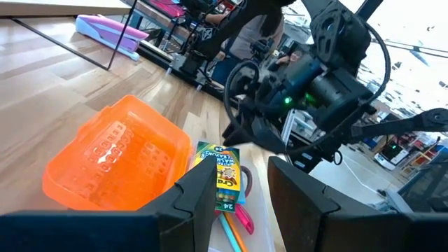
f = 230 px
Straight-line range from the fingertips to the orange pencil at pixel (234, 236): 9.8 in.
